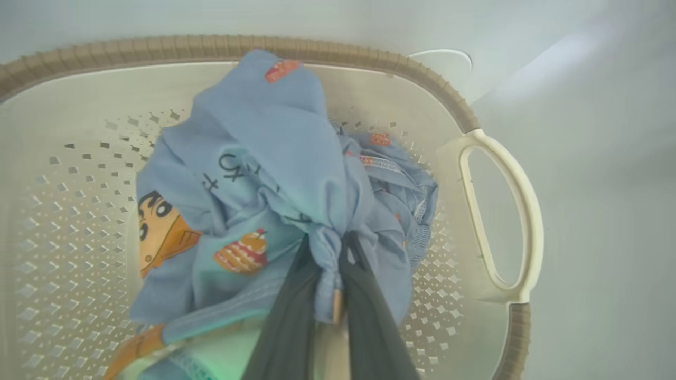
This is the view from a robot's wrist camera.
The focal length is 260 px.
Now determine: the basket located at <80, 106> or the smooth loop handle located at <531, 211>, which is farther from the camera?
That would be the smooth loop handle.
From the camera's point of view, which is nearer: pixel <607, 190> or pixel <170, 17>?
The closer one is pixel <170, 17>.
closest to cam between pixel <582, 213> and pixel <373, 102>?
Pixel <373, 102> is nearer the lens.
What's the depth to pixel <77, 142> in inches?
I'd estimate 5.4 inches.
